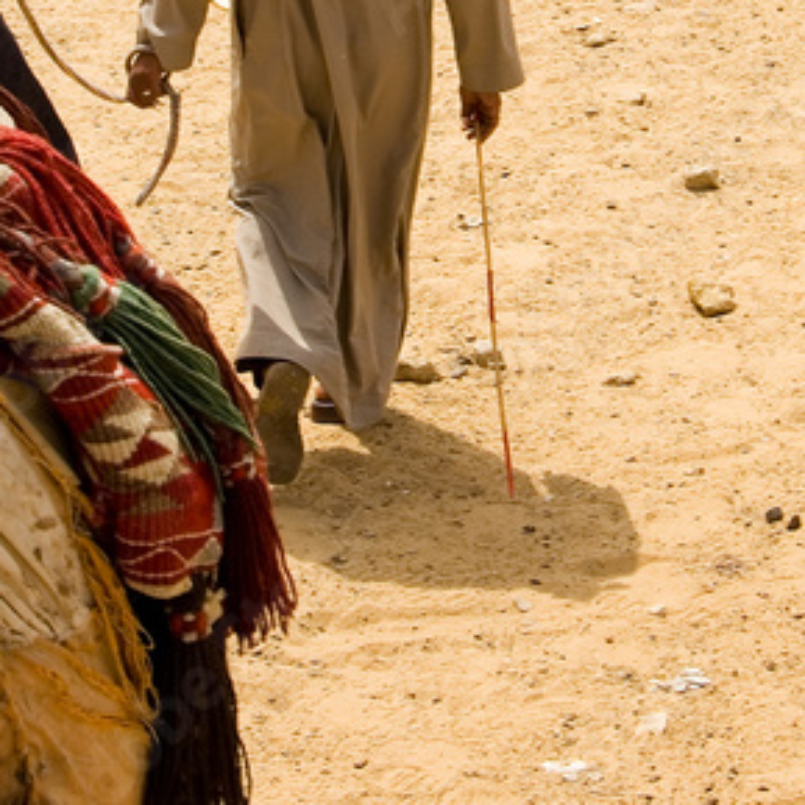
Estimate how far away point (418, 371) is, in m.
5.770
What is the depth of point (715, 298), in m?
5.914
